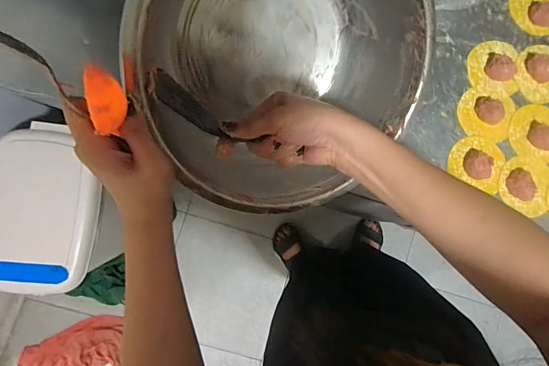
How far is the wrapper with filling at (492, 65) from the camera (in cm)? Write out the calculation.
Opposite edges: (493, 40), (493, 90)
True size ≈ 7.0 cm
Size in pixels = 90 - 40 = 50 px
Focal length ≈ 370 px
Depth = focal length × true size / size in pixels = 370 × 7.0 / 50 = 51.8 cm
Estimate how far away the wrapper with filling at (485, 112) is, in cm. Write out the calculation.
Opposite edges: (456, 107), (511, 119)
True size ≈ 7.7 cm
Size in pixels = √((511 - 456)² + (119 - 107)²) = 56 px
Depth = focal length × true size / size in pixels = 370 × 7.7 / 56 = 50.9 cm
